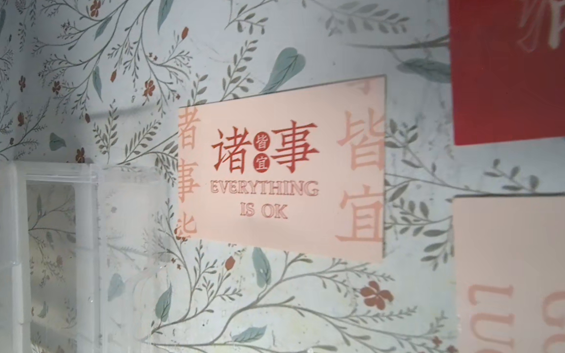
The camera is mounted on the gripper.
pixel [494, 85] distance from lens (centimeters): 17
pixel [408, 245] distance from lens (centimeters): 19
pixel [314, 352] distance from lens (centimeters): 20
